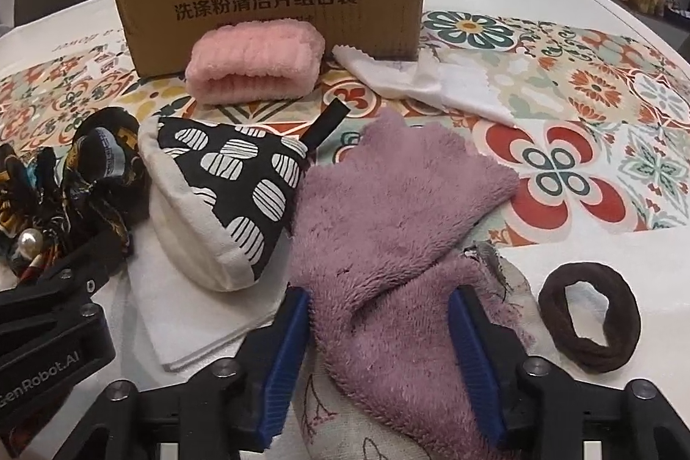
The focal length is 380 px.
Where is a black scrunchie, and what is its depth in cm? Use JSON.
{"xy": [623, 320], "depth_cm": 12.7}
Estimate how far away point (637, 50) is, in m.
0.359
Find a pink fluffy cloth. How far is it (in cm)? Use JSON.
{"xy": [250, 61], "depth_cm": 21.4}
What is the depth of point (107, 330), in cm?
8.9
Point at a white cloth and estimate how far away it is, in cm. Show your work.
Location: (457, 83)
Edges: (333, 54), (494, 90)
Span in the image = √((494 − 333)² + (90 − 54)²) = 165 px
Actual span ≈ 11.8 cm
Distance from the camera = focal length × actual span ÷ span in the image = 380 × 11.8 ÷ 165 = 27.2 cm
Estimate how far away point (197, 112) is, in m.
0.233
